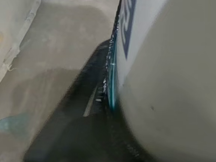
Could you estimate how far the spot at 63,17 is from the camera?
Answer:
~30.3 centimeters.
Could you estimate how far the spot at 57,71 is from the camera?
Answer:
~27.3 centimeters.
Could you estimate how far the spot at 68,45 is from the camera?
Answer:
~28.8 centimeters.
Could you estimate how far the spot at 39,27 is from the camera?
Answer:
~29.2 centimeters.
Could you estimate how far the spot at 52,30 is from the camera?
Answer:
~29.3 centimeters.
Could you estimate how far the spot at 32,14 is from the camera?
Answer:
~29.3 centimeters.
